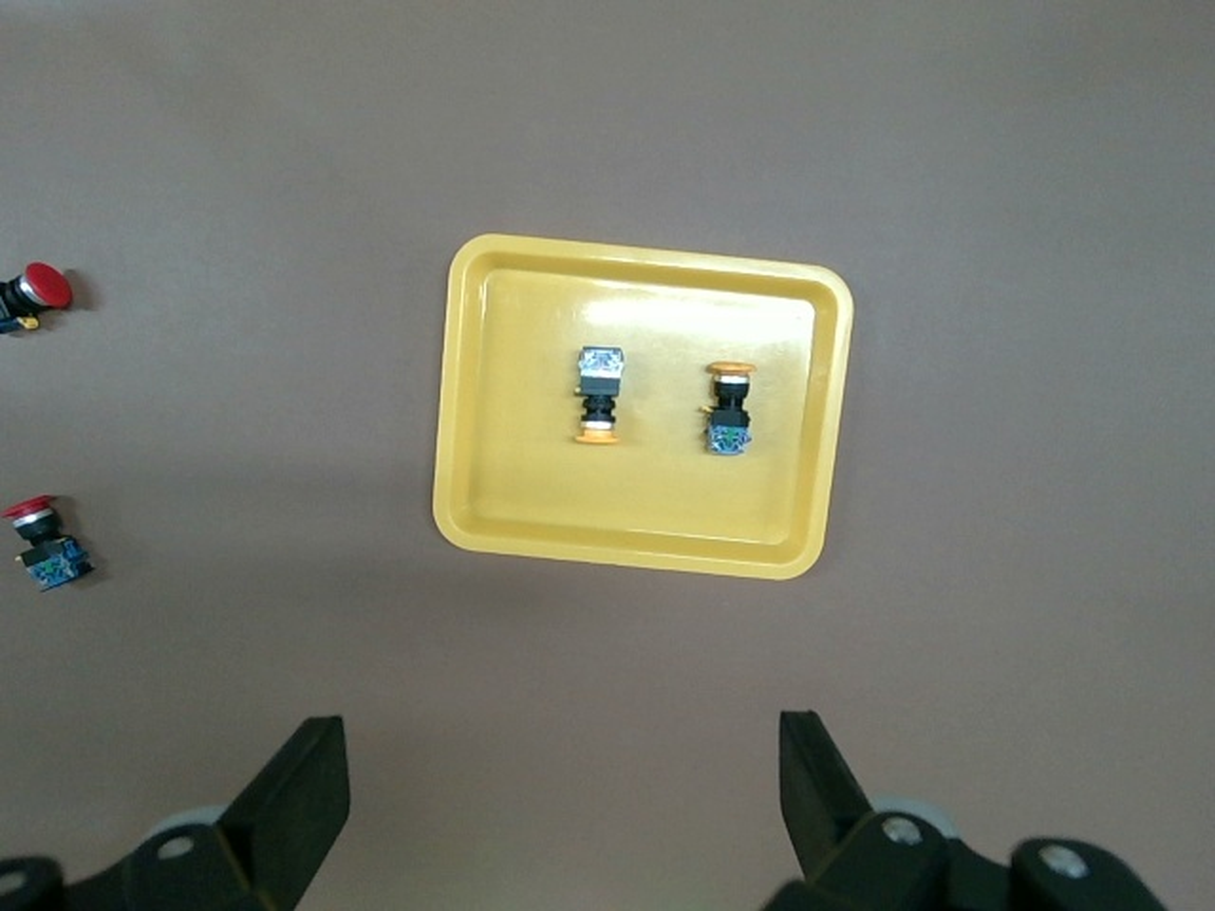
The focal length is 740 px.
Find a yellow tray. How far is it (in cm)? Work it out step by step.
Pixel: (513, 486)
Endpoints: (441, 388), (840, 428)
Span in pixels = sqrt((840 - 441)^2 + (428 - 388)^2) = 401 px
Actual span ≈ 33.6 cm
Distance = focal length * actual span / span in pixels = 740 * 33.6 / 401 = 62.0 cm
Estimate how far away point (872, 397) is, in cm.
63.3
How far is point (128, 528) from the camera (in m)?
0.66
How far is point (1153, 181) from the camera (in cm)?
60.9
